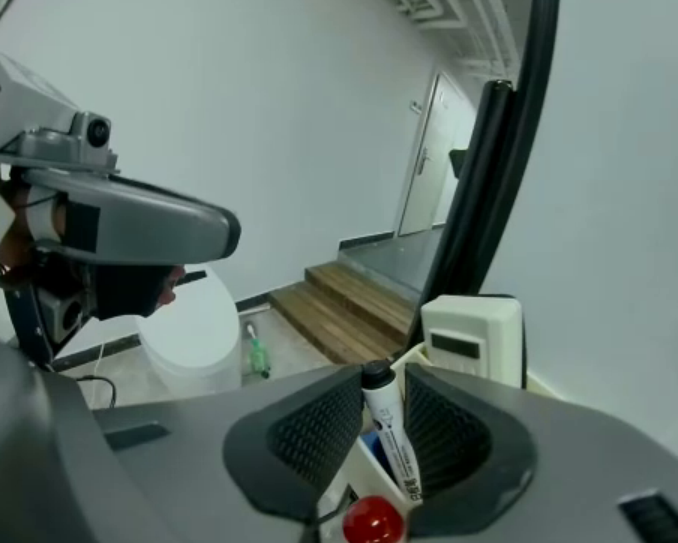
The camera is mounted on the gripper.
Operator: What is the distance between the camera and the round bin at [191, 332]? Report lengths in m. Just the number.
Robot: 0.84
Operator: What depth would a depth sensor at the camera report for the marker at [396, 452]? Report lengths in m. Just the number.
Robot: 0.10
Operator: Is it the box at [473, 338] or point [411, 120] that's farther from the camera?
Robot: point [411, 120]
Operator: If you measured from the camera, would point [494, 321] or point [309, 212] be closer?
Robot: point [494, 321]
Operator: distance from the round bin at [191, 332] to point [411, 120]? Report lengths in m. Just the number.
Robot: 2.59
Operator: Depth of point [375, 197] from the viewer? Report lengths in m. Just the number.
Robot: 2.23
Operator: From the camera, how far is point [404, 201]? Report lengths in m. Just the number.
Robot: 2.61
